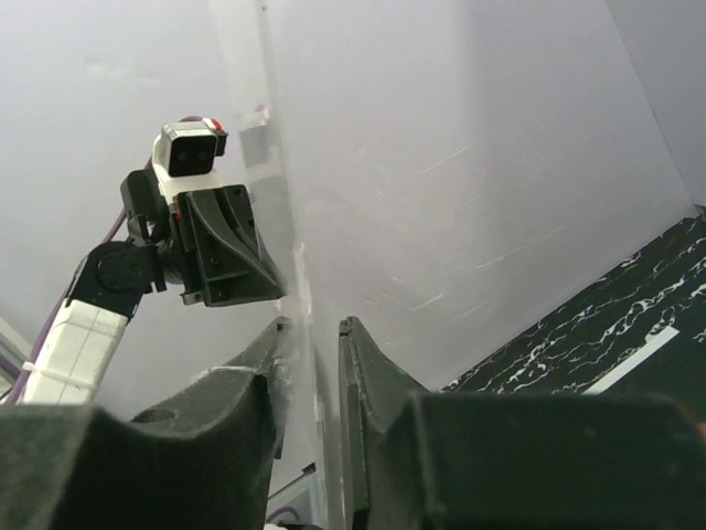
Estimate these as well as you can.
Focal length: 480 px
How far back from the lens is the spot at pixel x=195, y=389?
8.7 cm.
How far off is the spot at pixel x=317, y=40 from whoever took this picture?
66.8 cm.
At what distance from the camera does the spot at pixel x=56, y=289 appear?
70.8 cm.
Camera-to-spot at pixel x=17, y=297 range?
70.2 cm.
In this picture, how far from the camera is the spot at pixel x=597, y=134?
77.8 cm.
The spot at pixel x=530, y=172 is how far from the spot at pixel x=17, y=297?
82.0 cm.
What depth would a depth sensor at the camera report for the spot at pixel x=461, y=347?
84.0 cm.
